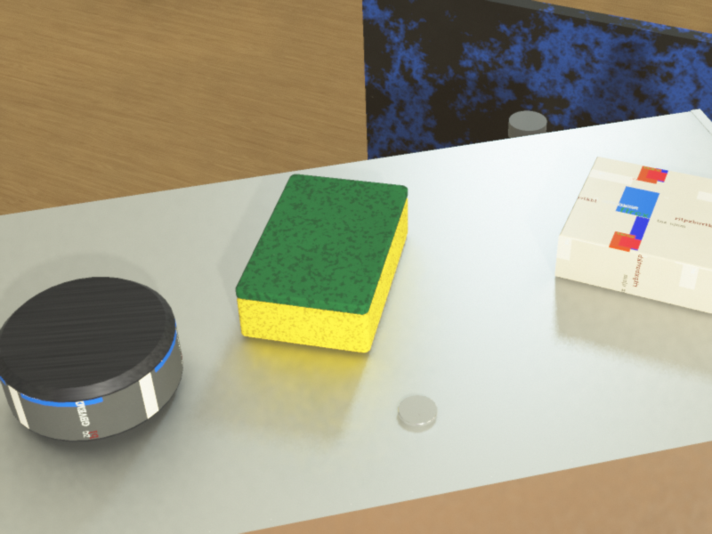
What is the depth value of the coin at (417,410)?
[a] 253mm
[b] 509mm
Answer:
b
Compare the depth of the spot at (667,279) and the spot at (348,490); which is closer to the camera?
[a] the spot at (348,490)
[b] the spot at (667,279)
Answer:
a
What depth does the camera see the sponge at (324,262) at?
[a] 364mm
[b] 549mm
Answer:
b
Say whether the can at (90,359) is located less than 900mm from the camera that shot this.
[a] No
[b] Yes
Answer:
b
